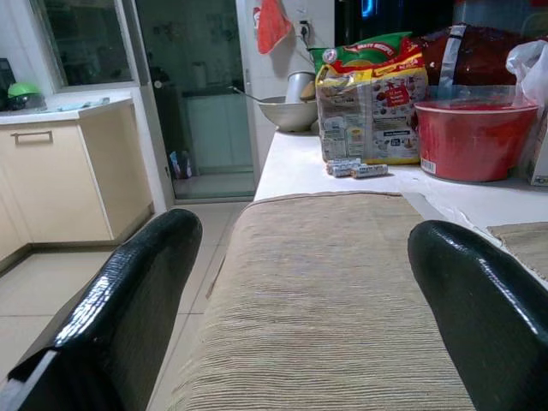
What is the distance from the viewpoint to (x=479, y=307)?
0.071m

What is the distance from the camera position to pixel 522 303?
2.42 inches

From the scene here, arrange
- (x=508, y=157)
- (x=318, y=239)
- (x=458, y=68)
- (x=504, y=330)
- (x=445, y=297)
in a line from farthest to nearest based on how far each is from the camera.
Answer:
(x=458, y=68) > (x=508, y=157) > (x=318, y=239) > (x=445, y=297) > (x=504, y=330)

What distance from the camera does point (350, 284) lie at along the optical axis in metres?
0.228

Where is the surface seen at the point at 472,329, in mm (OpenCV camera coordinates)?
(42, 27, 74)

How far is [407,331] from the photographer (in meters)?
0.185

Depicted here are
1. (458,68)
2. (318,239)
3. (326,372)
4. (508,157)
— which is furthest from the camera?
(458,68)

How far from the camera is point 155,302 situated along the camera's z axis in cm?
7.3

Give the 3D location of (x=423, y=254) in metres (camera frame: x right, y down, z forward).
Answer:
(0.039, 0.014, 0.092)

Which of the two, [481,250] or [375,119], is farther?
[375,119]

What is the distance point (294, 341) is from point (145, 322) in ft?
0.431

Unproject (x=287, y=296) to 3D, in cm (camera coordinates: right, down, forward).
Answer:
(0.7, 5.9, 22.1)

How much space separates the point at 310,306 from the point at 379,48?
17.43 inches

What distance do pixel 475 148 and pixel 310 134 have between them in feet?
1.175

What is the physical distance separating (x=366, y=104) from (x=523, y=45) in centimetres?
18.2

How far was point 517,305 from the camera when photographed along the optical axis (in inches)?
2.43

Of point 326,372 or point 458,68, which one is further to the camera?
point 458,68

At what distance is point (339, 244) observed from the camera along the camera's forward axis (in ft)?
0.922

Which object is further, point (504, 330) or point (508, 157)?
point (508, 157)

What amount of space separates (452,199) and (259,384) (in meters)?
0.286

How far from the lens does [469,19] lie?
0.495 metres

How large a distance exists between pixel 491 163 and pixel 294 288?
0.944ft

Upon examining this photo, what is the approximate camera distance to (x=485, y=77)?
438mm
